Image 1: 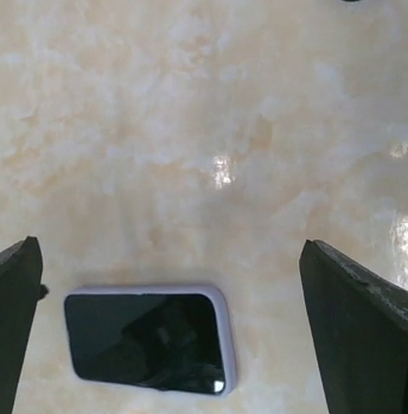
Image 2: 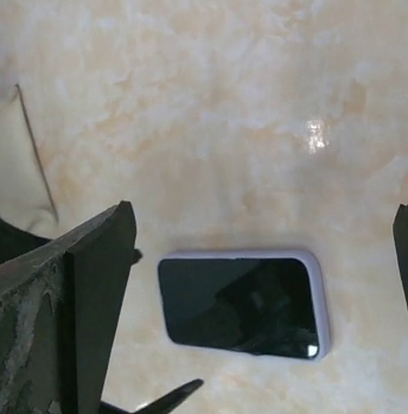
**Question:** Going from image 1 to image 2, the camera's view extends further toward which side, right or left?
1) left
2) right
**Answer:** 1

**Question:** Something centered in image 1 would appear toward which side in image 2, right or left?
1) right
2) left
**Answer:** 1

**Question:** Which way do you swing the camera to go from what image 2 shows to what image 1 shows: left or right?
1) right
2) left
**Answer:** 1

